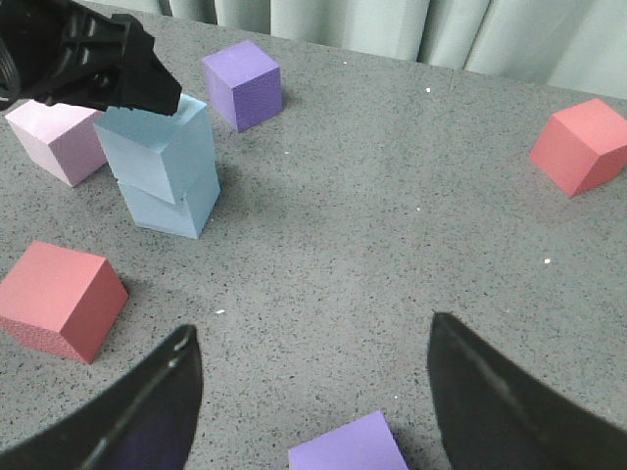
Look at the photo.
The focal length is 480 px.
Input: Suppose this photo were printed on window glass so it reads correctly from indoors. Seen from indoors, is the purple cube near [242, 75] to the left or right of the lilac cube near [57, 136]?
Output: right
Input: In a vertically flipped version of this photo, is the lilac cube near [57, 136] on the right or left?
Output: left
